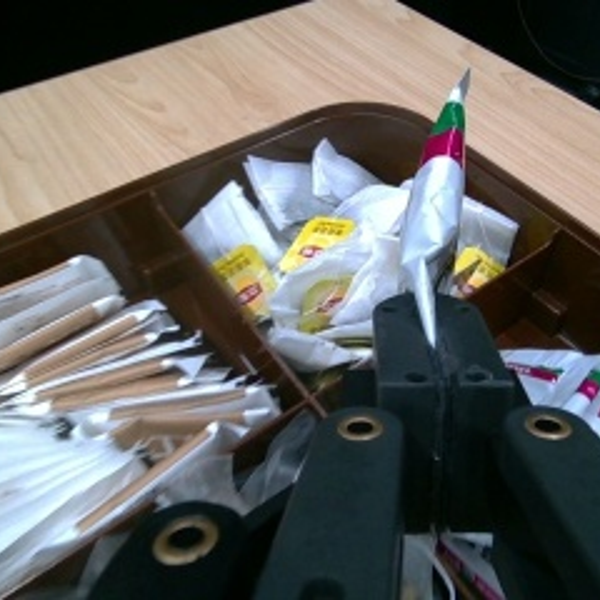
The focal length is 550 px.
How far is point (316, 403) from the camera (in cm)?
17.6
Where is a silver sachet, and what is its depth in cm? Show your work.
Location: (438, 176)
Edges: (407, 201), (462, 210)
Span in the image = √((462 − 407)² + (210 − 201)²) = 56 px
Actual span ≈ 1.3 cm
Distance = focal length × actual span ÷ span in the image = 550 × 1.3 ÷ 56 = 12.8 cm
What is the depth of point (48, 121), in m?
0.364
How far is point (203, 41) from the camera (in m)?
0.439
